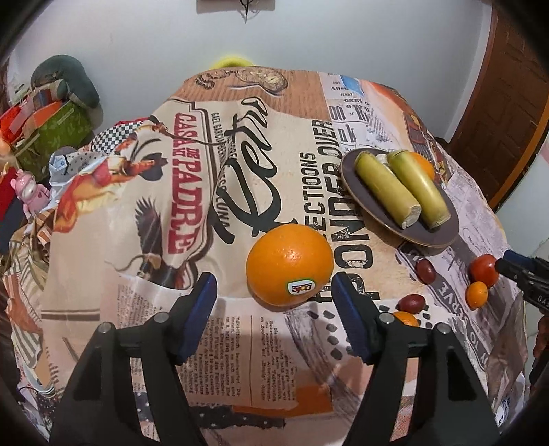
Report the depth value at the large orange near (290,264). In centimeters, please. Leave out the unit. 13.0
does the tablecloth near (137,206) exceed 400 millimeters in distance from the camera nope
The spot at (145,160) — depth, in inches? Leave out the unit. 8.4
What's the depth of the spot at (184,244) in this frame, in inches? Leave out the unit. 7.6
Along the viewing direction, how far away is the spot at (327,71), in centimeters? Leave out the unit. 104.2
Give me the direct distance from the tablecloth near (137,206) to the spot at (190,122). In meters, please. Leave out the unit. 0.185
